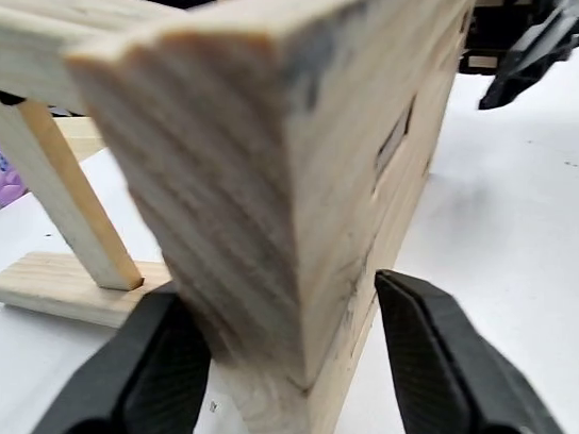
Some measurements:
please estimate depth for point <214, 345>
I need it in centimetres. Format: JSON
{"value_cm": 7.7}
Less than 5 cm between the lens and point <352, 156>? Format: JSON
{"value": false}
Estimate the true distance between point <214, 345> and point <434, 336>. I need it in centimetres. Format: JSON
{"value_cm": 5.0}
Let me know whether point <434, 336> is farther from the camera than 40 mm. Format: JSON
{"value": true}
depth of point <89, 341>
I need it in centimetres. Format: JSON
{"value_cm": 18.7}
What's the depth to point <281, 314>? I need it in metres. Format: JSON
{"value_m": 0.058}
